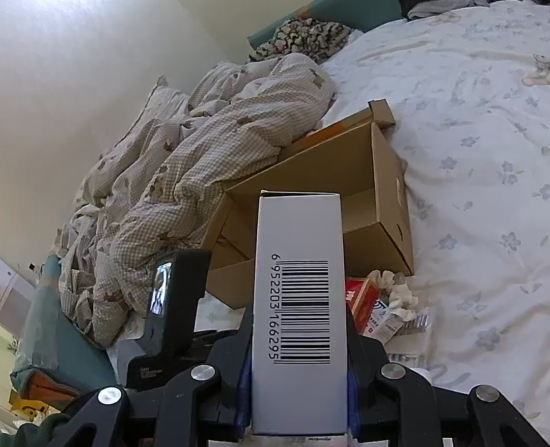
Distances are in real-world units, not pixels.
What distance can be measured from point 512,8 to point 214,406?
39.49 inches

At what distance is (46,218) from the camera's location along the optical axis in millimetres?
1304

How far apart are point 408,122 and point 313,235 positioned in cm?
46.8

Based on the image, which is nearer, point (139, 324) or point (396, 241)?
point (396, 241)

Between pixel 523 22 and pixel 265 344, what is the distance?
849 mm

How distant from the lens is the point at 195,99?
1.032 metres

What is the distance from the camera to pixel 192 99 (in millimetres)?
1040

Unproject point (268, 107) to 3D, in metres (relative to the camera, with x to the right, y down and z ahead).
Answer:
(-0.016, -0.247, 0.635)

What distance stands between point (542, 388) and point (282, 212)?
0.818 ft

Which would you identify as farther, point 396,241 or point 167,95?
point 167,95

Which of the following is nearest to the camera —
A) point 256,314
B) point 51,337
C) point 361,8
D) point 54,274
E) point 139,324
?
point 256,314

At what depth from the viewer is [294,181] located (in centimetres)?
48.6

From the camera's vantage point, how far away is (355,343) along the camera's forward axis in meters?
0.090

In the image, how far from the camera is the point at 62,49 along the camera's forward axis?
1.229 m

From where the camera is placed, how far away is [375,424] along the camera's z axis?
0.198 feet

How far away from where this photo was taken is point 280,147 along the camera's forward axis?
0.649 meters

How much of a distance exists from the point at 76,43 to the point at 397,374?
1.962m

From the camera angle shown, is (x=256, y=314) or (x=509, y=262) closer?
(x=256, y=314)

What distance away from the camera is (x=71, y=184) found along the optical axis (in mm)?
1379

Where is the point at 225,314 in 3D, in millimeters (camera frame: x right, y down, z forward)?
(-78, 142, 475)

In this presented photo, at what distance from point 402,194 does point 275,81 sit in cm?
47.6

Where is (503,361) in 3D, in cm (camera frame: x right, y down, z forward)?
(19.0, 11.6, 19.2)

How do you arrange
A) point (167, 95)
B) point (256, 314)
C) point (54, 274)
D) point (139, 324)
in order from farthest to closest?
point (167, 95)
point (54, 274)
point (139, 324)
point (256, 314)
